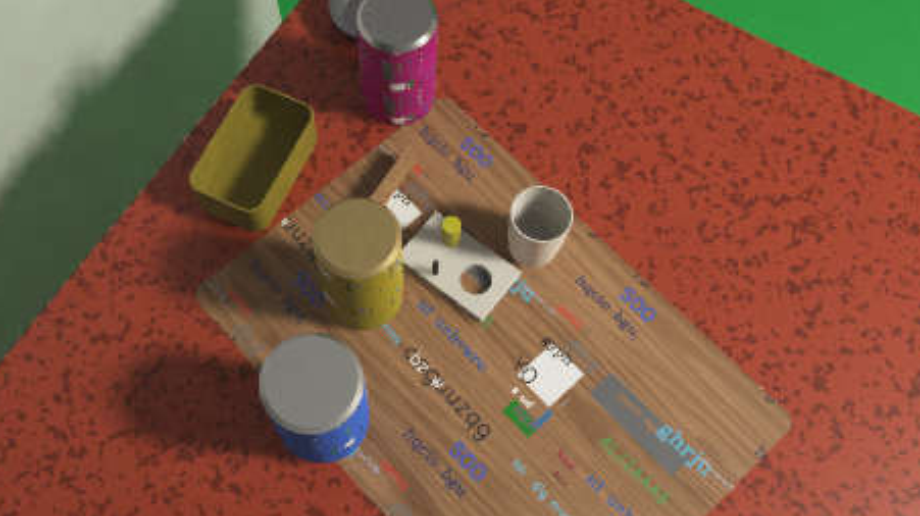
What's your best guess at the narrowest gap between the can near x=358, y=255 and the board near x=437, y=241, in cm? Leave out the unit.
0.8
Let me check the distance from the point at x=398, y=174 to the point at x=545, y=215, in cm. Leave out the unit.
13.0
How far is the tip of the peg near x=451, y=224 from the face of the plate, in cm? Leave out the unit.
3.0
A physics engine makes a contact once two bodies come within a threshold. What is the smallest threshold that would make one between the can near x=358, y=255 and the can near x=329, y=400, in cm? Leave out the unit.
4.0
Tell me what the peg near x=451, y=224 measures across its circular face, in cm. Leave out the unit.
1.6
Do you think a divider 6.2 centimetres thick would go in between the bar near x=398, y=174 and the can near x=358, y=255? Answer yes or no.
No.
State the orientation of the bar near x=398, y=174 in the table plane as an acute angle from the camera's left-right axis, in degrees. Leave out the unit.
59
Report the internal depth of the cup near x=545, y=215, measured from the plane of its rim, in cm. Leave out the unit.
6.0
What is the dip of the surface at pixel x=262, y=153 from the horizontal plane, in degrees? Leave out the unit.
0
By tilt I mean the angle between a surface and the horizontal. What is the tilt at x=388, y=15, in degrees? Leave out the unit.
0
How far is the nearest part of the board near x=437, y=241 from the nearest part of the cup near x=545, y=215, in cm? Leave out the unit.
0.8
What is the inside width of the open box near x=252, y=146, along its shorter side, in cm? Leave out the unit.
6.6
